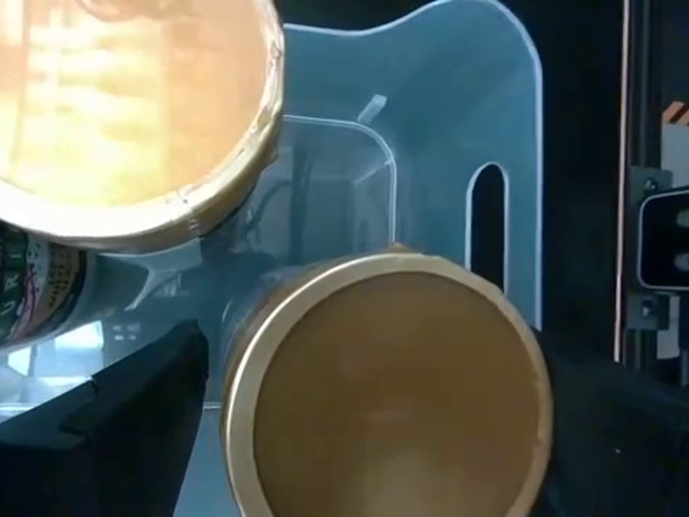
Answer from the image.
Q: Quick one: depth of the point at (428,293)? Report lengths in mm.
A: 79 mm
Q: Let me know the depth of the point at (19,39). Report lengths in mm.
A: 63 mm
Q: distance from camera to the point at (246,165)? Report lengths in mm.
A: 71 mm
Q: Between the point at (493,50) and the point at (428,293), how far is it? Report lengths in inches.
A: 3.5 in
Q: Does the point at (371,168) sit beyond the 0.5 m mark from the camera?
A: nope
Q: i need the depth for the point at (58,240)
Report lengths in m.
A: 0.068 m
